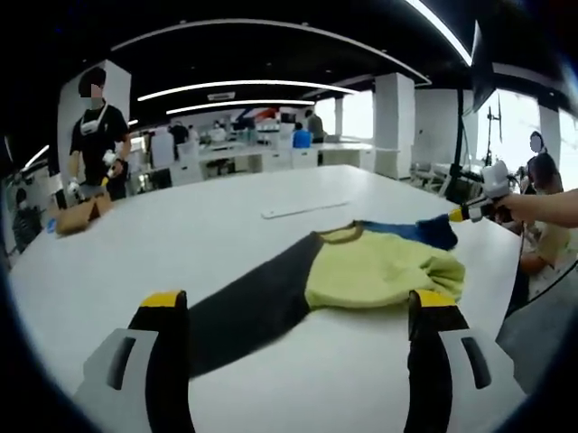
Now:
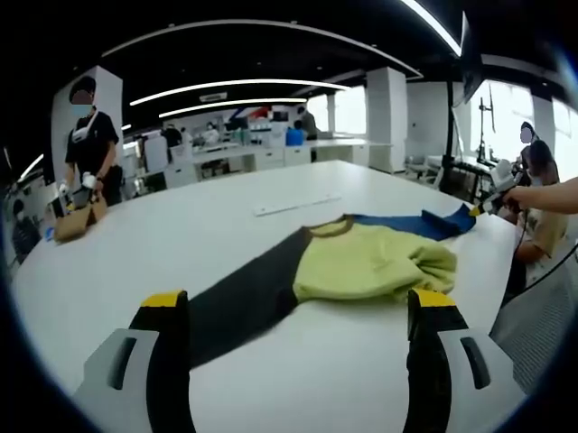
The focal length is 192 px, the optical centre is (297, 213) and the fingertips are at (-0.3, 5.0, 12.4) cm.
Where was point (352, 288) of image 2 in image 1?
[364, 296]
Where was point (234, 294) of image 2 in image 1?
[244, 299]
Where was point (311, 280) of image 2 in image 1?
[323, 287]
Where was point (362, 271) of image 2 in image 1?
[374, 280]
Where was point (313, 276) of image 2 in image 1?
[325, 283]
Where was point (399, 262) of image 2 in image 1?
[410, 271]
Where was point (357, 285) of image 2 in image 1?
[369, 294]
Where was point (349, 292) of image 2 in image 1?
[361, 301]
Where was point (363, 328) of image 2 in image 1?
[375, 337]
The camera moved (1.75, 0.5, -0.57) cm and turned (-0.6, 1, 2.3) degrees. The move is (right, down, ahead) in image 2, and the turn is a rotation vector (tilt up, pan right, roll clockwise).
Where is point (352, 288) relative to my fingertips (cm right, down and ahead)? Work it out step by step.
In image 1: (364, 296)
Lens distortion: too large to triangulate
Estimated depth ≈ 23.9 cm
Right of the camera ≈ 7.5 cm
Down from the camera ≈ 10.1 cm
Offset = (right, down, depth) - fingertips = (7.5, 10.1, 23.9) - (-0.3, 5.0, 12.4) = (7.8, 5.1, 11.5) cm
Would closing now pinch that exact spot? no
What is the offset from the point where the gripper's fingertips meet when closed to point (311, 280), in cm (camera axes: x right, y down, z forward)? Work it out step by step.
In image 1: (323, 287)
Lens distortion: too large to triangulate
Estimated depth ≈ 27.4 cm
Right of the camera ≈ 2.1 cm
Down from the camera ≈ 9.9 cm
Offset = (right, down, depth) - fingertips = (2.1, 9.9, 27.4) - (-0.3, 5.0, 12.4) = (2.4, 4.9, 15.0) cm
Would closing now pinch that exact spot? no
